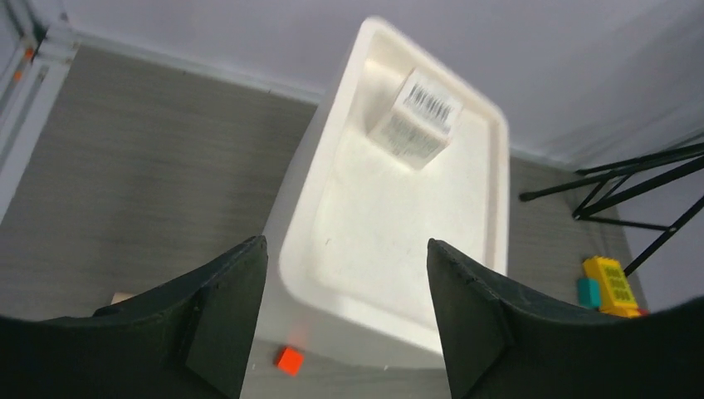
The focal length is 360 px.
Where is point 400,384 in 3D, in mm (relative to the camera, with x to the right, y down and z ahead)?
(68, 252, 492)

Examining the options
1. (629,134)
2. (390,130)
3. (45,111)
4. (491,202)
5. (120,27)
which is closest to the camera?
(390,130)

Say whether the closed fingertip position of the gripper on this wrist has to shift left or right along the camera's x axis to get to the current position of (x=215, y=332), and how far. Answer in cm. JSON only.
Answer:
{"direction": "left", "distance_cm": 3.3}

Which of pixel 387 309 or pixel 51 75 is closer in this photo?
pixel 387 309

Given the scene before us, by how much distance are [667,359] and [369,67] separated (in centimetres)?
34.3

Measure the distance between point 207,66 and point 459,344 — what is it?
0.584 metres

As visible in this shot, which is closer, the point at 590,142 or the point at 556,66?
the point at 556,66

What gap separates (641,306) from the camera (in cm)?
75.5

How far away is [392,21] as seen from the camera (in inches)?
19.81

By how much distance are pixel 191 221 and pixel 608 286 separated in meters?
0.736

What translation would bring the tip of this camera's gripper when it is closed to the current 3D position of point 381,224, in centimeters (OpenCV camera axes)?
(2.7, 0.0, 14.6)

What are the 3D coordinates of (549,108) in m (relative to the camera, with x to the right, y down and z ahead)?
(0.374, -0.177, 0.674)

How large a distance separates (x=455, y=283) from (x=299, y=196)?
6.18 inches

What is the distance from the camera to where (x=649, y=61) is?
56.9 cm

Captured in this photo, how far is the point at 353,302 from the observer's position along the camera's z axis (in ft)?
0.782

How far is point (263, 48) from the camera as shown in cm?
54.3

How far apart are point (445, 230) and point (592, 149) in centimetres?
69.0

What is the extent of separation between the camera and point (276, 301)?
262 mm

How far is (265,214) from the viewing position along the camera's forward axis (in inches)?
20.06

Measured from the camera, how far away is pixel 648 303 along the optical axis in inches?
30.23

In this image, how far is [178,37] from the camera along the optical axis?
0.524 m

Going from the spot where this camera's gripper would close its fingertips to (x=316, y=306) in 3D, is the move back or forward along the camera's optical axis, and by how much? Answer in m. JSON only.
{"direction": "forward", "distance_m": 0.075}

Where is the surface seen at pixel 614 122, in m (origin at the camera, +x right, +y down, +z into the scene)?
(0.529, -0.159, 0.714)

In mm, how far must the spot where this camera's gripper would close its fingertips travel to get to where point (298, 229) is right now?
89

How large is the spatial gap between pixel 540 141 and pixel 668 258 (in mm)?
362

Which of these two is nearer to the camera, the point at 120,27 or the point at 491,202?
the point at 491,202

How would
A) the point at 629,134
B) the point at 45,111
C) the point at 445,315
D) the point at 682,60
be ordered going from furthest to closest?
the point at 629,134 > the point at 682,60 > the point at 45,111 > the point at 445,315
